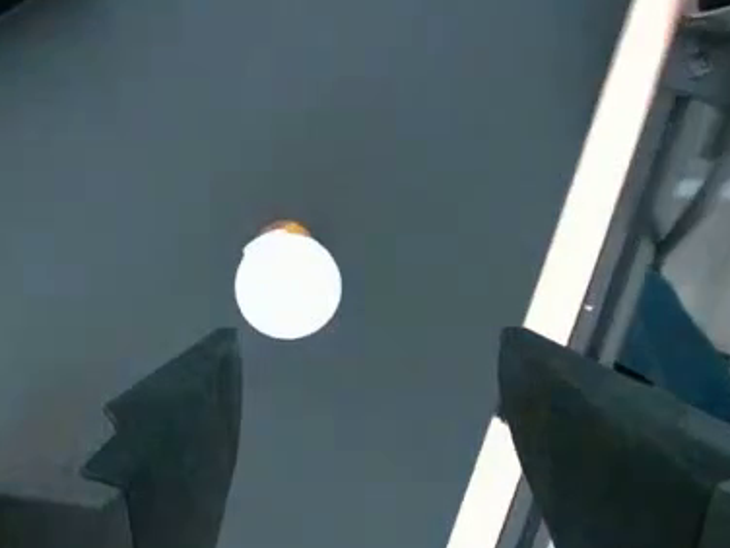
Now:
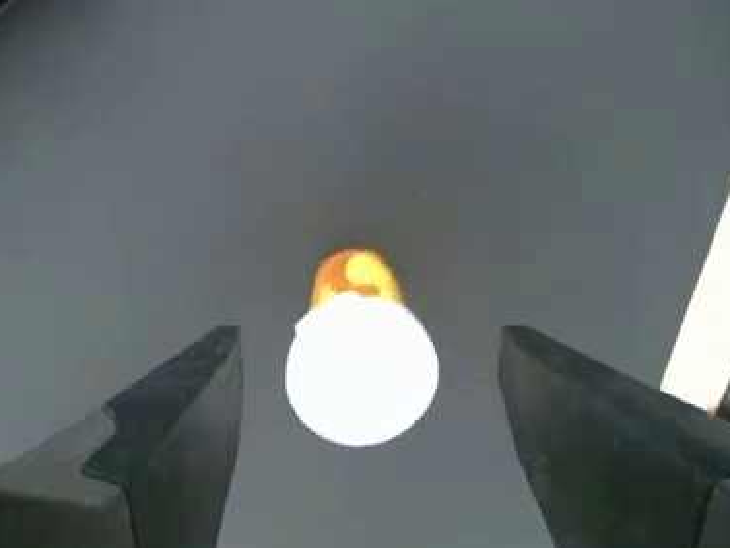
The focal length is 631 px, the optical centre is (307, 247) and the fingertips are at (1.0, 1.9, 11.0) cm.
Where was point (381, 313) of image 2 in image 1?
[302, 247]
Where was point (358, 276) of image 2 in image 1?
[286, 231]
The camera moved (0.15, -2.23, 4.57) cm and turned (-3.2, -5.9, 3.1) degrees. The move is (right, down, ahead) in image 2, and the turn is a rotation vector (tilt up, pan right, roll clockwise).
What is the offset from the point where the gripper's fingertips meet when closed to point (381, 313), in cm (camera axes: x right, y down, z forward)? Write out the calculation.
In image 1: (302, 247)
Lens distortion: small
Corrected for the turn = (302, 247) rotated by (3.2, 5.9, -3.1) degrees = (366, 210)
Disparity in y = 210 - 313 = -103 px
Pixels from centre = 210 - 247 = -37 px
Depth = (focal length · move down - pixels from centre · move ahead) / disparity = (631 · (-2.23) - (-37) · 4.57) / (-103) = (-1407.13 - (-169.09)) / (-103) = -1238.04 / (-103) = 12.0 cm
Right of the camera = (x - centre x) · depth / focal length = (381 - 307) · 12.0 / 631 = 1.4 cm
Down from the camera = (y - centre y) · depth / focal length = (313 - 247) · 12.0 / 631 = 1.3 cm
From the fingertips = (right, down, depth) - fingertips = (1.4, 1.3, 12.0) - (1.0, 1.9, 11.0) = (0.4, -0.6, 1.0) cm
Is that point where the fingertips would close? maybe
